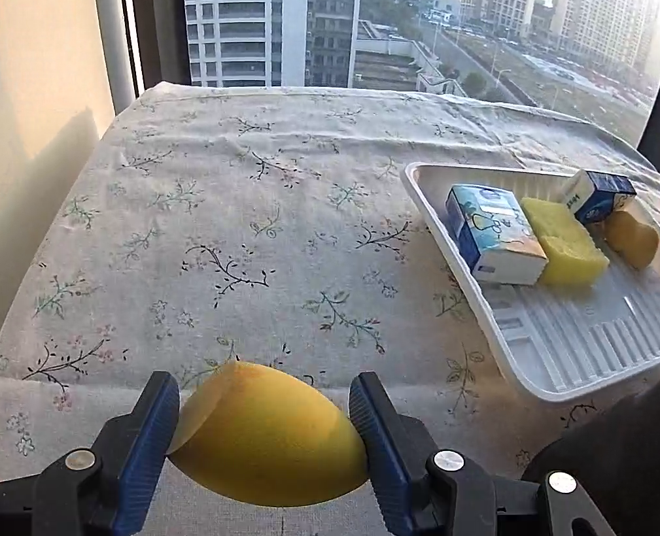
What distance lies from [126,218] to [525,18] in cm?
87.5

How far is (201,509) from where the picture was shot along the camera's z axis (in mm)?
137

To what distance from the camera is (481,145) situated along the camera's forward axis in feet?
1.314

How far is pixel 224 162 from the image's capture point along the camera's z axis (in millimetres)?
318

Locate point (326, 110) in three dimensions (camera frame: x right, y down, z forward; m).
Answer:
(0.001, -0.168, 0.412)

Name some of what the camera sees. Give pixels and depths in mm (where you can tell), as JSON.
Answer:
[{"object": "white ribbed tray", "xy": [612, 346]}, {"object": "yellow egg-shaped sponge", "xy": [265, 440], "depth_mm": 86}]

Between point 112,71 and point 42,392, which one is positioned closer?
point 42,392

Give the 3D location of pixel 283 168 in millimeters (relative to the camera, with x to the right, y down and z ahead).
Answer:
(-36, -80, 317)

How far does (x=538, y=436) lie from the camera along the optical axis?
17.8 centimetres

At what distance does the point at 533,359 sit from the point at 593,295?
0.100 metres

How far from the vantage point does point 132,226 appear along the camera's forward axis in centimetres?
25.0

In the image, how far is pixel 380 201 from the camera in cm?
30.0

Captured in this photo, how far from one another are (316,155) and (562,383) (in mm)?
258

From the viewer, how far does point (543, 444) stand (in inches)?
6.91

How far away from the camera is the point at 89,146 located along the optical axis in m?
0.459

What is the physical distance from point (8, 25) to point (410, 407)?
1.492 ft

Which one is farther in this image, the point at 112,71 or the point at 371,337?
the point at 112,71

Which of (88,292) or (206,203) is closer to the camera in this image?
(88,292)
